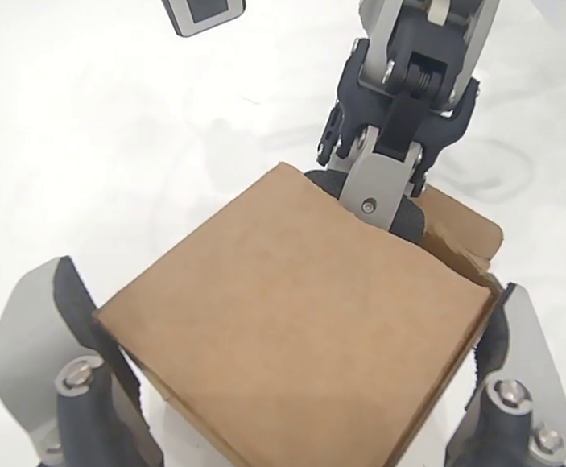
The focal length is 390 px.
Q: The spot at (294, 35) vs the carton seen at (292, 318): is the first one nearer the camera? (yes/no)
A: no
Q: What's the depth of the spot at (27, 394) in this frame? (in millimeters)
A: 78 millimeters
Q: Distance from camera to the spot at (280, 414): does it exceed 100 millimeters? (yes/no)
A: no
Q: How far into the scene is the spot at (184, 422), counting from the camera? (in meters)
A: 0.157 meters
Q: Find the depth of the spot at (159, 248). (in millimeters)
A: 213 millimeters
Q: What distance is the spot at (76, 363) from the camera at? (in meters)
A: 0.080 meters
